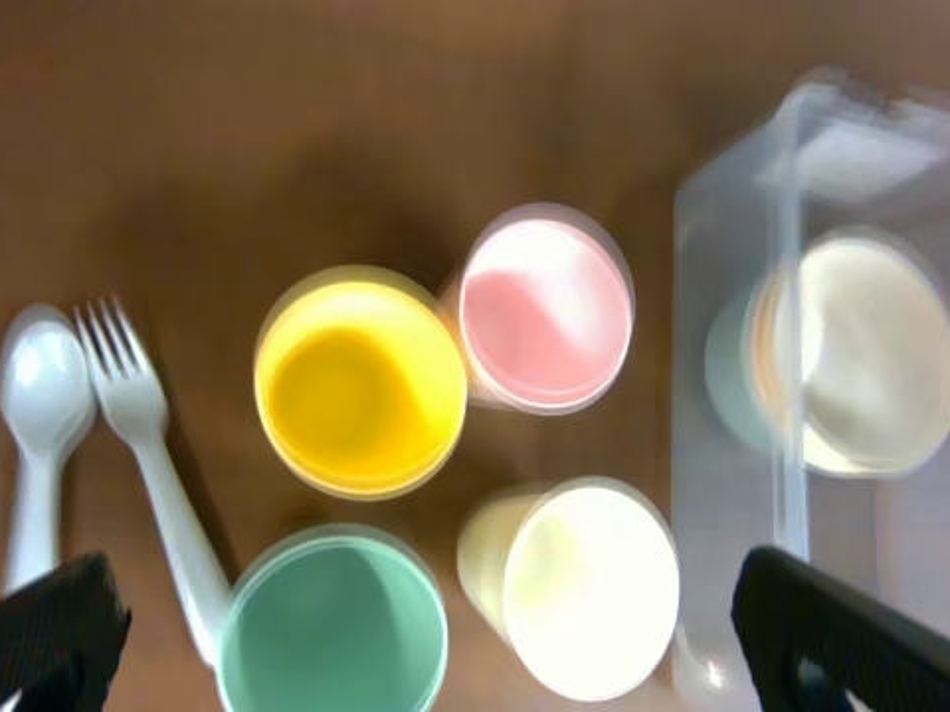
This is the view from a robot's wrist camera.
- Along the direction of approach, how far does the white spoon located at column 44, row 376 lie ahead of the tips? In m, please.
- about 0.161 meters
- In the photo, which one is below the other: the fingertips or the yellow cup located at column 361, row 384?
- the fingertips
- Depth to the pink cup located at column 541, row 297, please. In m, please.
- about 0.294 meters
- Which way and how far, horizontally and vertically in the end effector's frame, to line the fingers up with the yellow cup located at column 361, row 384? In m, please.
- 0.035 meters to the left, 0.073 meters down
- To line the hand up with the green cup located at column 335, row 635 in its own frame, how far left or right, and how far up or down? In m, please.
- 0.043 meters to the left, 0.158 meters down
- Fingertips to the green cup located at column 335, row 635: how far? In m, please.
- about 0.207 meters
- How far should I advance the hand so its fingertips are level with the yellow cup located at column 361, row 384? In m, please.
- about 0.197 meters
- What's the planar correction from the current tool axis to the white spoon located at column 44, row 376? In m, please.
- 0.161 meters to the left, 0.050 meters down
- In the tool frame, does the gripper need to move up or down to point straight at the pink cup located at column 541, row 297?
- down
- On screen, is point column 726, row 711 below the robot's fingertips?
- yes
